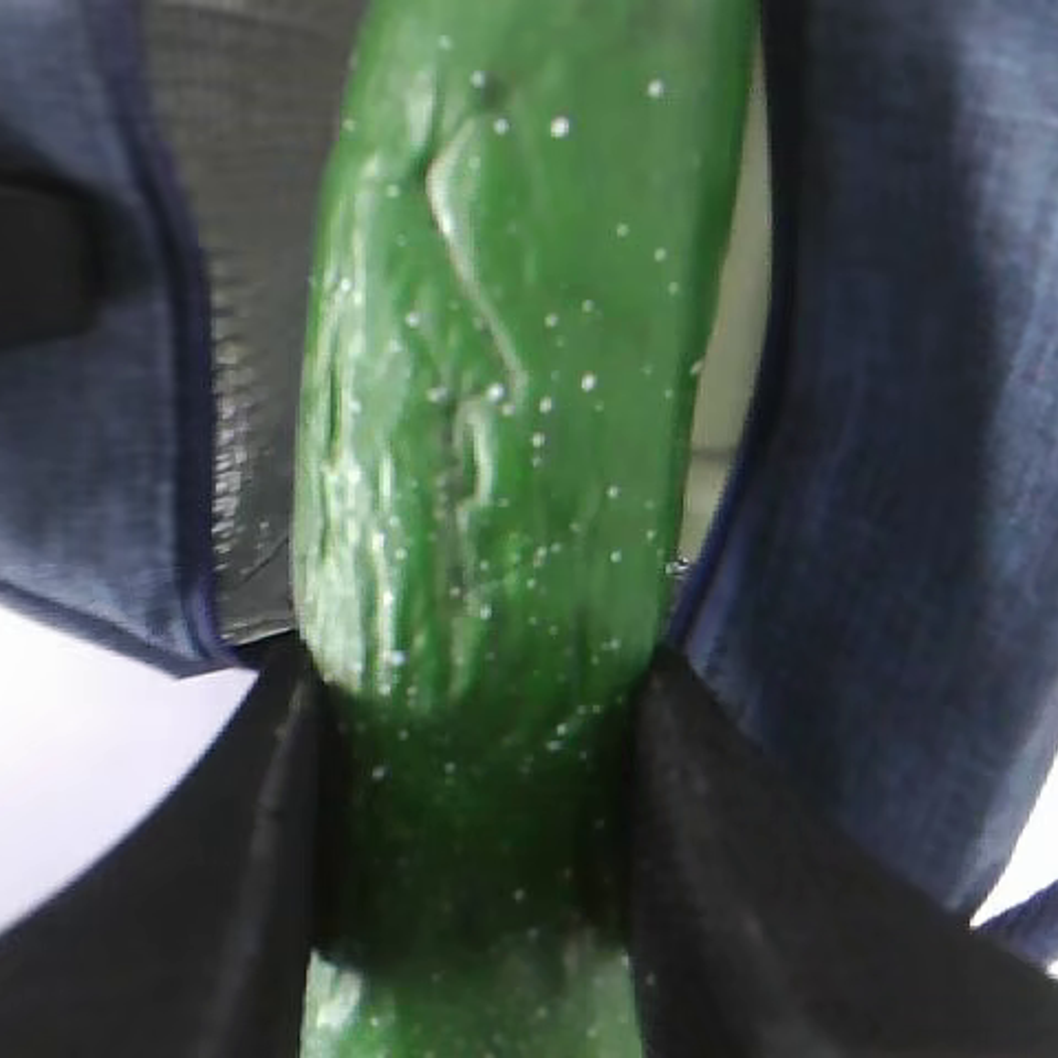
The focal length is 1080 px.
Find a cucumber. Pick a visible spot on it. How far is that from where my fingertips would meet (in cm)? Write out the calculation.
Where the fingertips would meet: pixel (475, 715), depth ~ 12.1 cm
Cucumber: pixel (536, 164), depth ~ 8.3 cm
Forward = object depth - fingertip depth = 8.3 - 12.1 = -3.8 cm
Right of the fingertips ~ 0.5 cm
Down from the fingertips ~ -5.0 cm
Straight-line distance = sqrt(forward**2 + right**2 + down**2) = sqrt((-3.8)**2 + 0.5**2 + (-5.0)**2) = 6.3 cm
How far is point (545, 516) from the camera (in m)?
0.089
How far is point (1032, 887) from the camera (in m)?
0.252
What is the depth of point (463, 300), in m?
0.085
